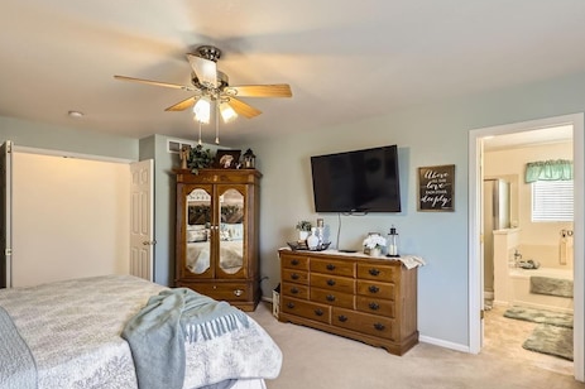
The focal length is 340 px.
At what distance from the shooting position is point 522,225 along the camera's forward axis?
16.0 feet

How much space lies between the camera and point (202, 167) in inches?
178

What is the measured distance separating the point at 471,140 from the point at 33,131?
15.1 ft

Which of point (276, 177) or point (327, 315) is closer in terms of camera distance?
point (327, 315)

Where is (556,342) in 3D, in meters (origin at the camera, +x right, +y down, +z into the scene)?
(2.56, 1.44, 2.95)

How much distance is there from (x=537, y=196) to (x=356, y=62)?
4088mm

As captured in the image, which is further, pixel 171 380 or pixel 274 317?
pixel 274 317

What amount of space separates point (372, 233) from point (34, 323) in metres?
2.82

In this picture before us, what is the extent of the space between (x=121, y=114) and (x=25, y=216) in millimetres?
2821

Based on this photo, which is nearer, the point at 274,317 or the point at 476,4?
the point at 476,4

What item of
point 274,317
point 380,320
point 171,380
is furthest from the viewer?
point 274,317

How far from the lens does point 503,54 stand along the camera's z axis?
2.20 meters

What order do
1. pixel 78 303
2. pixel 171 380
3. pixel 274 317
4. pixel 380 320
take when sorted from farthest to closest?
pixel 274 317 → pixel 380 320 → pixel 78 303 → pixel 171 380

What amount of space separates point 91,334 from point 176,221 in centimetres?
293

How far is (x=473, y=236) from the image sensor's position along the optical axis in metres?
2.86

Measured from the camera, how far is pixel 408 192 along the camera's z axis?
3.32 metres

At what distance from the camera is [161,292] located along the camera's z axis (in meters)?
2.32

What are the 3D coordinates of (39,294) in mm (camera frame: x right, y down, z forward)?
(-1712, 700, 2417)

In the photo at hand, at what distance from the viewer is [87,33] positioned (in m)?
2.14

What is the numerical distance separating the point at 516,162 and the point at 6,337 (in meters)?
5.86

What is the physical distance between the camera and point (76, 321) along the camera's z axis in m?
1.83

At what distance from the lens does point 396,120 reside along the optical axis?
347 cm

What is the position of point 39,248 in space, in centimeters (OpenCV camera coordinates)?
(-371, 83, 530)
